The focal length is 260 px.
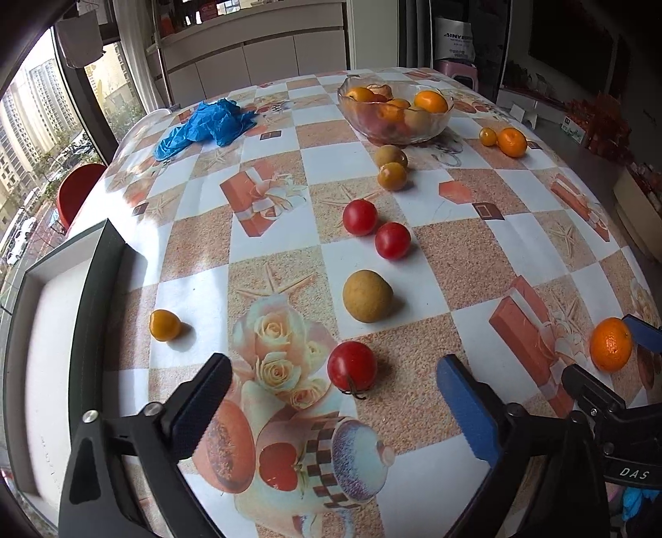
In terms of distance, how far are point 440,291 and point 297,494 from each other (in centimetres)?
13.7

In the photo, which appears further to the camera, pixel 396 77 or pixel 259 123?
pixel 396 77

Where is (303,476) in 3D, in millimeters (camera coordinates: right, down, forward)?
(-15, 94, 98)

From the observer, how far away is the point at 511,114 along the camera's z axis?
58.19 inches

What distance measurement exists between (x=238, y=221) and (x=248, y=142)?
142mm

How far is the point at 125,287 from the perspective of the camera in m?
0.164

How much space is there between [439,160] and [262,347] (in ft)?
0.744

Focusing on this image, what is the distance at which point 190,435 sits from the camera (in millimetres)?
67

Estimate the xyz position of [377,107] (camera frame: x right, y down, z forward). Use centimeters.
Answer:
(3.9, -15.5, 18.5)

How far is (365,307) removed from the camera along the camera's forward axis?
12.2 centimetres

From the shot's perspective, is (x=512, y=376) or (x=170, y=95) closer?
(x=512, y=376)

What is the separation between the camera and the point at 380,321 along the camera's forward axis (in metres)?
0.137

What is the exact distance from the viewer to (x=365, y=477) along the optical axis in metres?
0.095

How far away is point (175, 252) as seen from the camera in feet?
0.579

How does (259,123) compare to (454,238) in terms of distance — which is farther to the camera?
(259,123)

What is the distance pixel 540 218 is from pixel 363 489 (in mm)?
248

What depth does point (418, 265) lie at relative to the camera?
15.4 cm

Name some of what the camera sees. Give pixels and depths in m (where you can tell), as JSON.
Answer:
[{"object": "tomato", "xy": [352, 365], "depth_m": 0.107}, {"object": "glass bowl", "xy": [395, 109]}]
